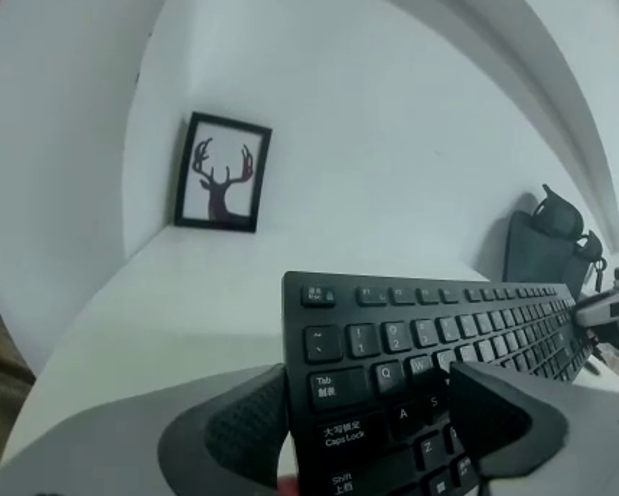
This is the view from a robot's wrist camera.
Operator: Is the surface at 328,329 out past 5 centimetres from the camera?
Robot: yep
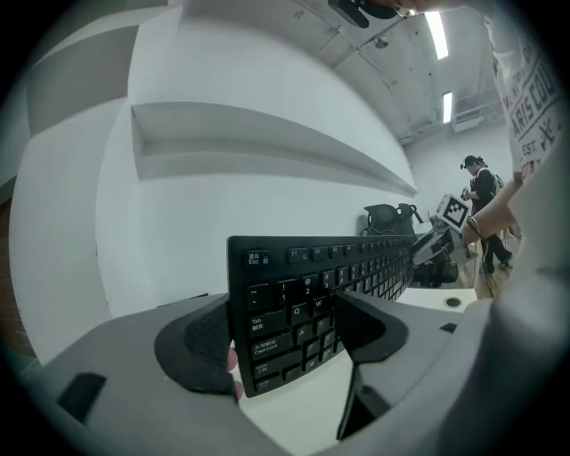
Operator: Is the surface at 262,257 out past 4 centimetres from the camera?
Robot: yep
